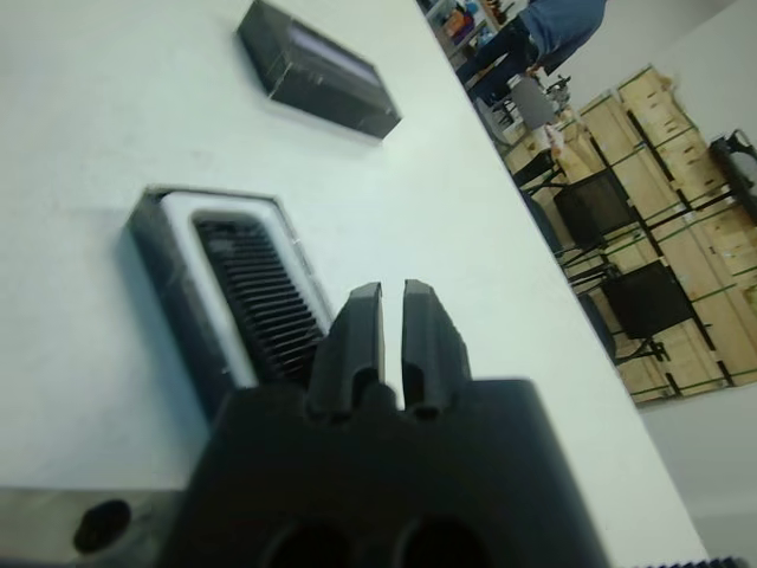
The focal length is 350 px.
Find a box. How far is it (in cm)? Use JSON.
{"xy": [167, 253], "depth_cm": 10.6}
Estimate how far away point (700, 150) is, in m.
2.387
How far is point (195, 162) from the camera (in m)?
0.151
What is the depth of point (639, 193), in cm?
256.7
